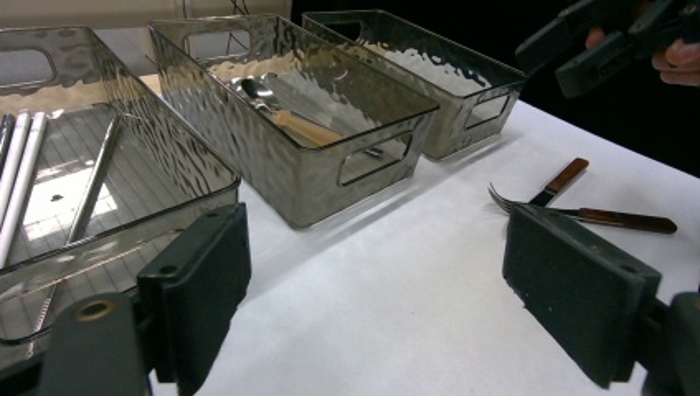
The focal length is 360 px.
[request] Measure how far point (489, 311) and point (484, 355) are from each other.
A) 1.4 inches B) 2.6 inches
[reply] A
[request] Which is at less depth: point (227, 228) or point (489, 311)?
A) point (489, 311) B) point (227, 228)
[reply] B
[request] the depth at point (444, 212)?
A) 12.9 inches B) 27.8 inches
[reply] A
[request] camera to point (235, 86) distance pls
A) 17.4 inches B) 3.9 inches C) 8.2 inches D) 1.8 inches
[reply] A
[request] So which is further, point (436, 45) or point (459, 205)?
A) point (436, 45) B) point (459, 205)
[reply] A
